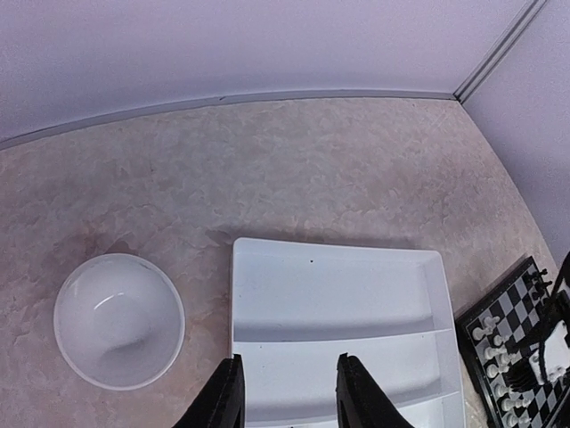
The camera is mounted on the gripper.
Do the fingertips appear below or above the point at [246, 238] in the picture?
Below
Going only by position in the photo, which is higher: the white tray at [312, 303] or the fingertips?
The white tray at [312, 303]
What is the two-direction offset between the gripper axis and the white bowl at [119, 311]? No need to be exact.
Left by 6 inches, down by 4 inches
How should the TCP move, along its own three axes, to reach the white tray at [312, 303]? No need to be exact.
Right by 1 inch, down by 6 inches, forward by 8 inches
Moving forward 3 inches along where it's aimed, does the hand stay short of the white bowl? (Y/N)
Y
